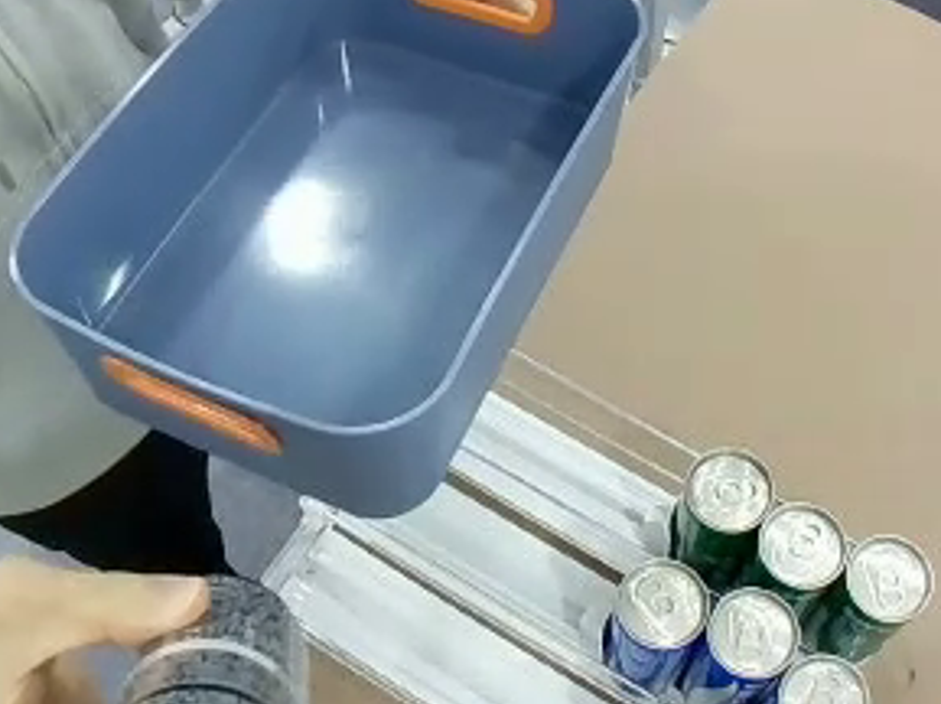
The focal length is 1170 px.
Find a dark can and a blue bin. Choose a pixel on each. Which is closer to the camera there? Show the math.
Dark can: pixel (727, 493), depth ~ 66.3 cm
Blue bin: pixel (294, 255), depth ~ 60.0 cm
Comparison: 60.0 < 66.3
Answer: blue bin
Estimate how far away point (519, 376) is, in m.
0.850
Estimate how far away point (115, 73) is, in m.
0.634
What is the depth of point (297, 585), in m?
0.773
